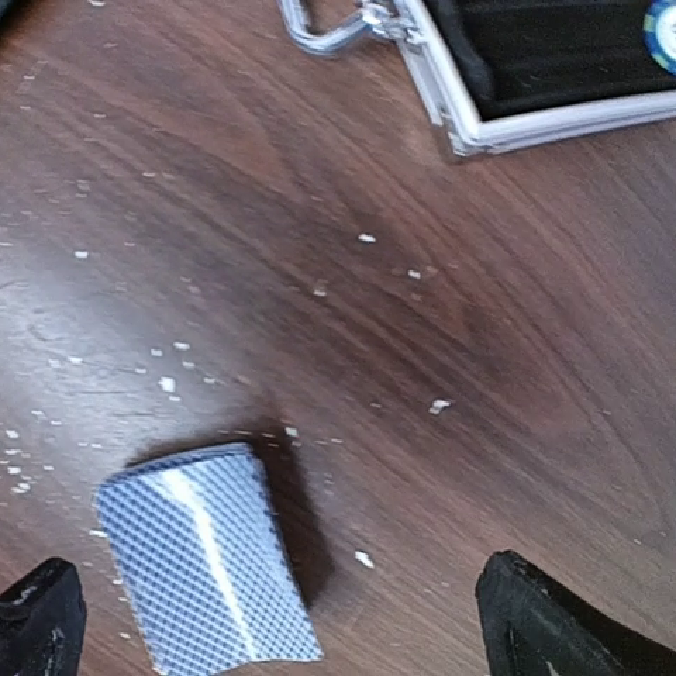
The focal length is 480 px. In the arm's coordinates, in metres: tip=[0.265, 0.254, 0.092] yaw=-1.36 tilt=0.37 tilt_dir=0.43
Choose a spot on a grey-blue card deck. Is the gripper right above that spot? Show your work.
Grey-blue card deck: pixel (204, 571)
Going straight down, the gripper lands at: (298, 471)
Gap right in the image ≈ -0.030 m
Gap up in the image ≈ -0.027 m
Image right, in the arm's axes = (cos(yaw), sin(yaw)) = (cos(-1.36), sin(-1.36)) = (0.209, -0.978)
Image up, in the arm's axes = (-sin(yaw), cos(yaw)) = (0.978, 0.209)
Move = gap right · image right + gap up · image up = -0.030 · (0.209, -0.978) + (-0.027) · (0.978, 0.209) = (-0.033, 0.024) m
Goal = tip + move = (0.265, 0.254) + (-0.033, 0.024) = (0.232, 0.278) m
Distance to move = √((-0.033)² + 0.024²) = 0.041 m
Lined up (within 0.02 m)? 0.041 ≥ 0.02, so no
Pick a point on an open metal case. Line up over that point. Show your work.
Open metal case: pixel (549, 85)
Going straight down, the gripper lands at: (298, 471)
Gap right in the image ≈ 0.093 m
Gap up in the image ≈ 0.140 m
Image right, in the arm's axes = (cos(yaw), sin(yaw)) = (cos(-1.36), sin(-1.36)) = (0.209, -0.978)
Image up, in the arm's axes = (-sin(yaw), cos(yaw)) = (0.978, 0.209)
Move = gap right · image right + gap up · image up = 0.093 · (0.209, -0.978) + 0.140 · (0.978, 0.209) = (0.156, -0.062) m
Goal = tip + move = (0.265, 0.254) + (0.156, -0.062) = (0.421, 0.192) m
Distance to move = √(0.156² + (-0.062)²) = 0.168 m
Lined up before moving (within 0.02 m)? 0.168 ≥ 0.02, so no
